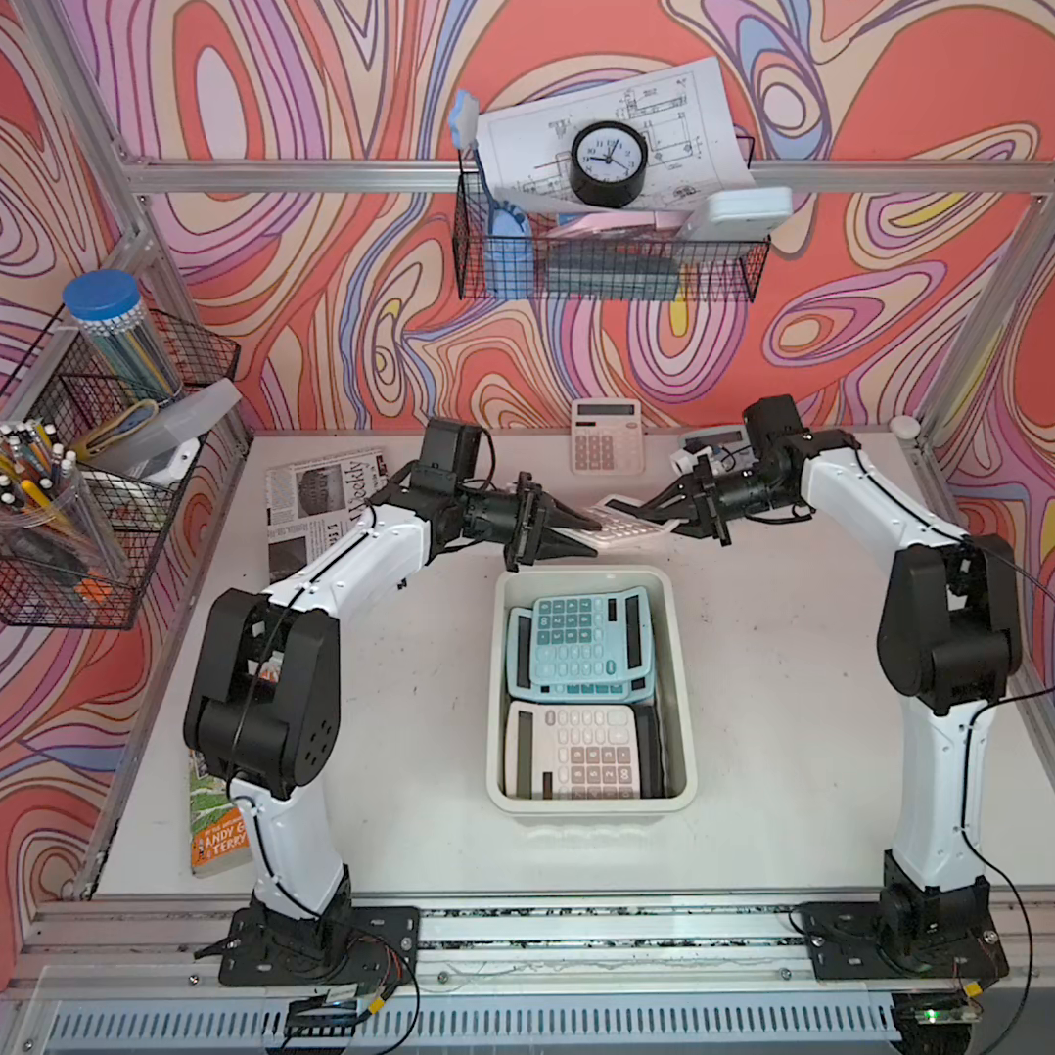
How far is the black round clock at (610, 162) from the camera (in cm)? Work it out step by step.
Physical size: about 8.6 cm
Edges: (571, 162), (648, 162)
Size in pixels = 648 - 571 = 77 px
Focal length: about 720 px
Depth = focal length * physical size / size in pixels = 720 * 8.6 / 77 = 80.4 cm
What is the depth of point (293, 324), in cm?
109.9
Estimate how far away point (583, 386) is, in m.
1.200
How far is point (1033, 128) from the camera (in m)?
0.888
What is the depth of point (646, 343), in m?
1.144
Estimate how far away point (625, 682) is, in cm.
83.9
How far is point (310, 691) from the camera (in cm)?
49.0
